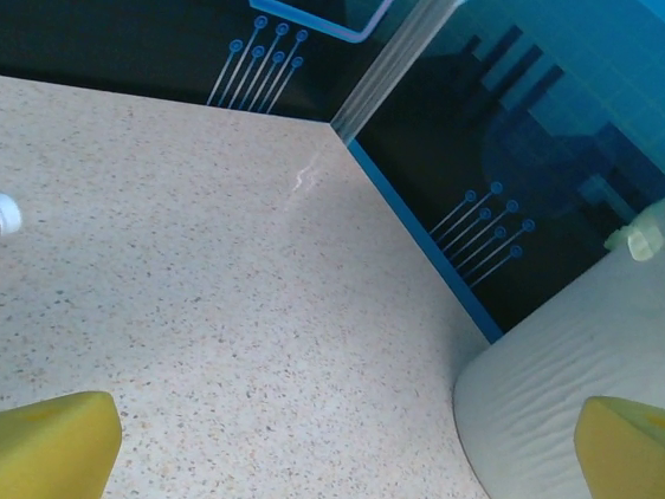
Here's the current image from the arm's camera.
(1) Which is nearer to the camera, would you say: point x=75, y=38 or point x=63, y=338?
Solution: Point x=63, y=338, by the look of it.
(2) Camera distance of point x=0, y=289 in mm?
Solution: Estimated at 324 mm.
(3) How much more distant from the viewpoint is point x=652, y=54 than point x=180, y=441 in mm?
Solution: My estimate is 219 mm.
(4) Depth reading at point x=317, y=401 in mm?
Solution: Close to 418 mm.
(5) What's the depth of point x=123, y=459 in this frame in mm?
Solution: Depth: 300 mm.
